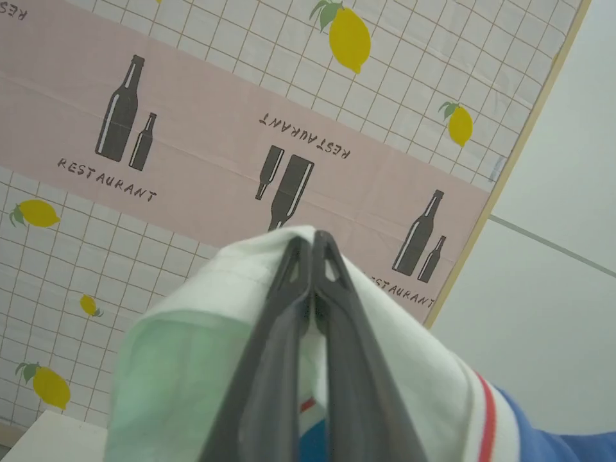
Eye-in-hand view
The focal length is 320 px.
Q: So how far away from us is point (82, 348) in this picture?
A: Around 60.9 centimeters.
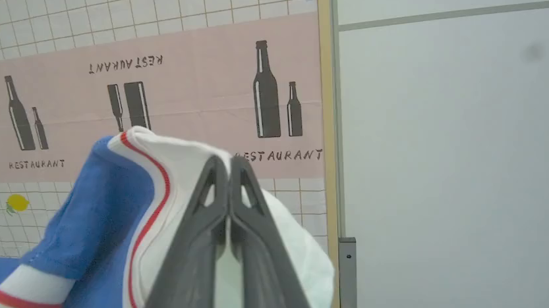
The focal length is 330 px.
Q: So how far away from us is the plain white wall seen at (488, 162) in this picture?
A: Around 81.2 centimeters.
